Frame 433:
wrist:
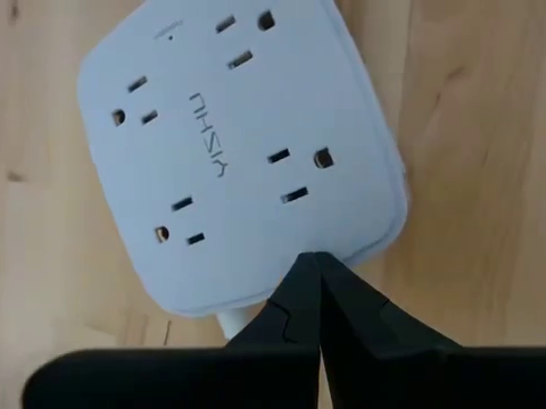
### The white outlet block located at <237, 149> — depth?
approximately 12.2 centimetres

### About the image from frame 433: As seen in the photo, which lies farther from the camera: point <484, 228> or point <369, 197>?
point <484, 228>

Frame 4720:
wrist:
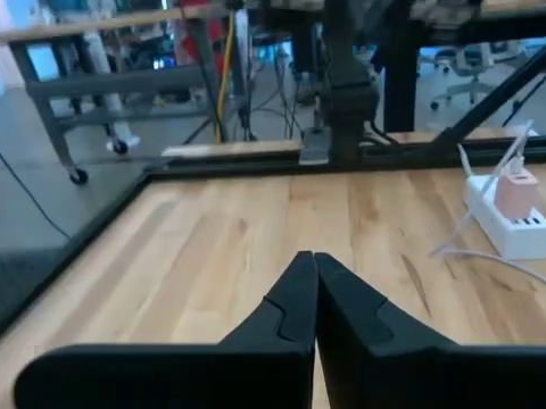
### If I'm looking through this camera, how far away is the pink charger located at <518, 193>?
approximately 38.8 centimetres

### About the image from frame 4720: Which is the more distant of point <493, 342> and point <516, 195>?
point <516, 195>

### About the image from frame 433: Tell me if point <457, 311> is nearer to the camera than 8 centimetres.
nope

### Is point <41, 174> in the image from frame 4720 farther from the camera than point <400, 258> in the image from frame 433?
yep

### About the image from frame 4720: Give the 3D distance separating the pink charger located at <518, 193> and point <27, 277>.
approximately 56.7 centimetres

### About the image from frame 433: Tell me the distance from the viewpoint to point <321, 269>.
approximately 9.2 centimetres

